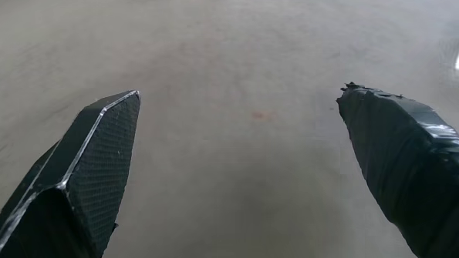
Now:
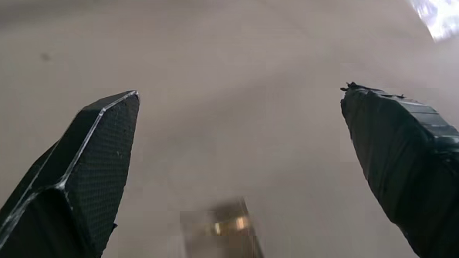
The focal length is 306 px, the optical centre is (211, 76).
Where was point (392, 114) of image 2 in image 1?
on the gripper
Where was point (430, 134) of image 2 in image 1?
on the gripper
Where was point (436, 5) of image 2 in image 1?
out of view
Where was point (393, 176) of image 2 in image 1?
on the gripper
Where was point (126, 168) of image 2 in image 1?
on the gripper
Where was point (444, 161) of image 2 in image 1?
on the gripper
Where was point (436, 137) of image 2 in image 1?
on the gripper
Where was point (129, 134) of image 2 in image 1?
on the gripper
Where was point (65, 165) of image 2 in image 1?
on the gripper
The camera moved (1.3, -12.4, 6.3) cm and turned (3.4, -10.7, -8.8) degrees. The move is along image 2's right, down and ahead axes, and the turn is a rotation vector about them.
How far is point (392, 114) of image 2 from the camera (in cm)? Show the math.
Match in image 1: it moves with the camera, so can't triangulate
Estimated depth ≈ 7.6 cm
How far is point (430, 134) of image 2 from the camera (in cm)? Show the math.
Match in image 1: it moves with the camera, so can't triangulate
Estimated depth ≈ 6.5 cm
